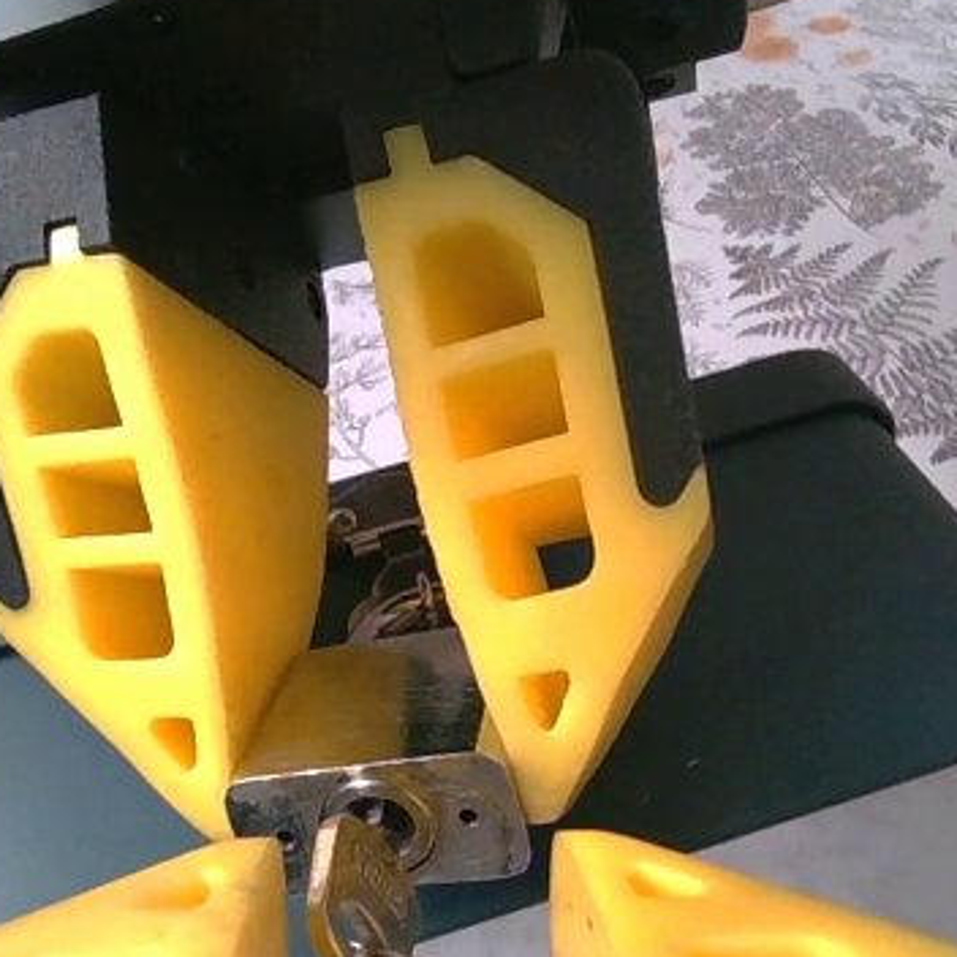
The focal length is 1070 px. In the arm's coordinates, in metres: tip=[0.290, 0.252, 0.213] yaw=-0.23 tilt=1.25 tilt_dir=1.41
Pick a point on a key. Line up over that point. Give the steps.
Key: at (357, 876)
Going straight down, the gripper lands at: (429, 909)
Offset right in the picture ≈ -0.007 m
Offset up in the picture ≈ 0.003 m
Picture right, in the arm's axes = (cos(yaw), sin(yaw)) = (cos(-0.23), sin(-0.23)) = (0.974, -0.228)
Picture up, in the arm's axes = (-sin(yaw), cos(yaw)) = (0.228, 0.974)
Move = offset right × picture right + offset up × picture up = -0.007 × (0.974, -0.228) + 0.003 × (0.228, 0.974) = (-0.006, 0.005) m
Target = tip + move = (0.290, 0.252) + (-0.006, 0.005) = (0.284, 0.257) m
Length of the move = √((-0.006)² + 0.005²) = 0.008 m
Lined up before the move (within 0.02 m)? 0.008 < 0.02, so yes
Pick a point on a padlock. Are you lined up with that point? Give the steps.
Padlock: at (371, 768)
Going straight down, the gripper lands at: (429, 909)
Offset right in the picture ≈ -0.005 m
Offset up in the picture ≈ 0.011 m
Picture right, in the arm's axes = (cos(yaw), sin(yaw)) = (cos(-0.23), sin(-0.23)) = (0.974, -0.228)
Picture up, in the arm's axes = (-sin(yaw), cos(yaw)) = (0.228, 0.974)
Move = offset right × picture right + offset up × picture up = -0.005 × (0.974, -0.228) + 0.011 × (0.228, 0.974) = (-0.002, 0.012) m
Target = tip + move = (0.290, 0.252) + (-0.002, 0.012) = (0.288, 0.264) m
Length of the move = √((-0.002)² + 0.012²) = 0.012 m
Lined up (within 0.02 m)? 0.012 < 0.02, so yes
